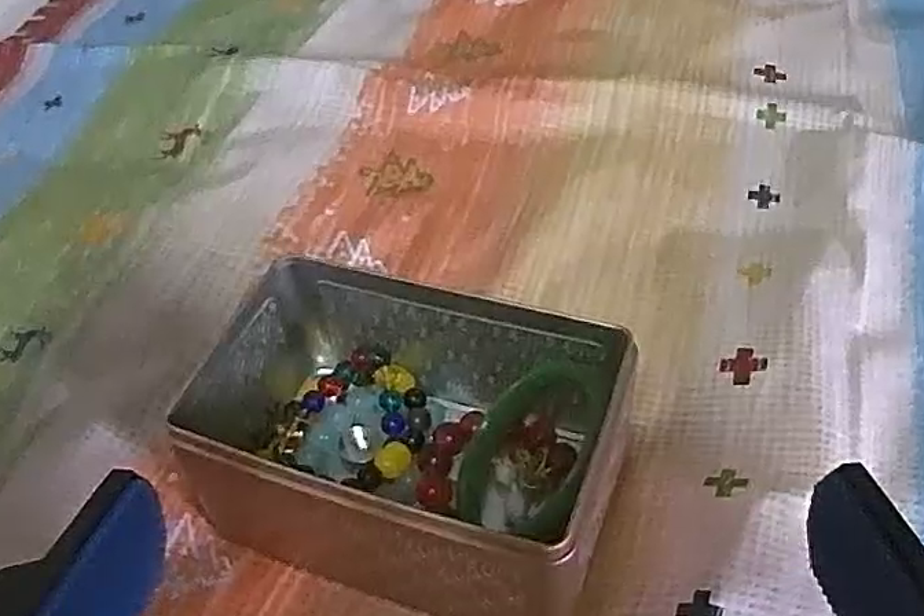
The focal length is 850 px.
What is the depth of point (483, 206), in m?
0.43
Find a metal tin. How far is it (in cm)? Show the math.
Position in the image: (307, 315)
Edge pixels: (353, 586), (439, 288)
Span in the image = √((439 - 353)² + (586 - 288)²) = 310 px
Real span ≈ 11.2 cm
Distance from the camera = focal length · real span / span in the image = 850 · 11.2 / 310 = 30.7 cm
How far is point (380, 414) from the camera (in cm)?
33.8
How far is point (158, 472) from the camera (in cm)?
32.0
